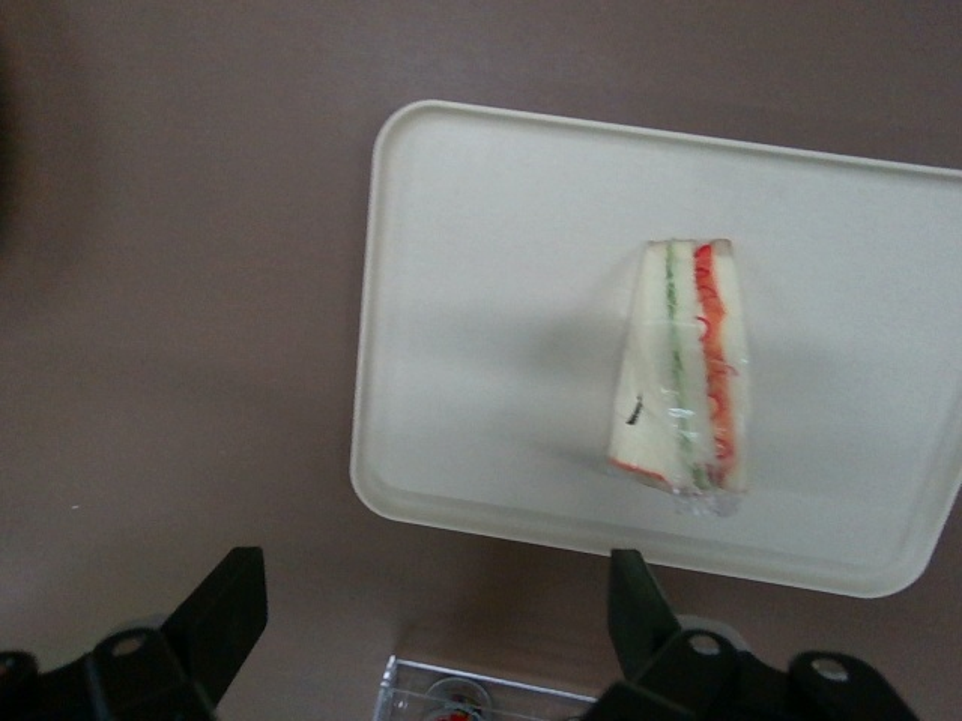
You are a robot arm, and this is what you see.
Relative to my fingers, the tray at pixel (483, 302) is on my right.
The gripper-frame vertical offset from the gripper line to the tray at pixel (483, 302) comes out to 0.06 m up.
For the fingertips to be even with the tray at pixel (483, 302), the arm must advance 0.21 m.
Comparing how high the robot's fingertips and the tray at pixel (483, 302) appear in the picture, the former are lower.
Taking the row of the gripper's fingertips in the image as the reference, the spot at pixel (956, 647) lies below it.
